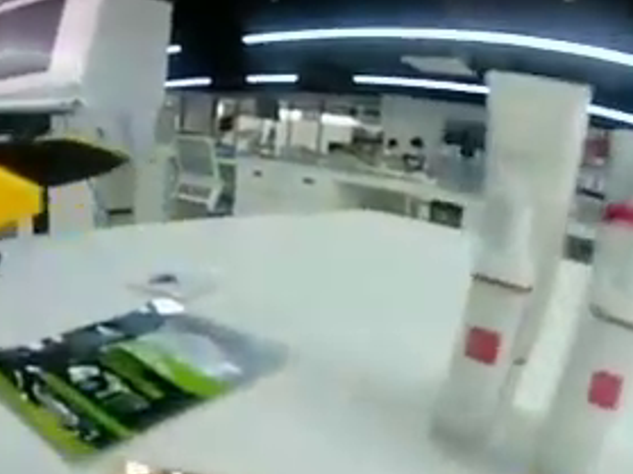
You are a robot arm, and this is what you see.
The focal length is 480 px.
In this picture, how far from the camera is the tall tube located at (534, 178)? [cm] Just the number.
23.2
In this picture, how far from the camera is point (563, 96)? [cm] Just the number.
22.5
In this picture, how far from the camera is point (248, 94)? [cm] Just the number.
557.9
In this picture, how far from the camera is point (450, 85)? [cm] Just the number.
531.3
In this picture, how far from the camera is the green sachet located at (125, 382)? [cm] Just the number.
21.9
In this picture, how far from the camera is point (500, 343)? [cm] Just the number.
20.1
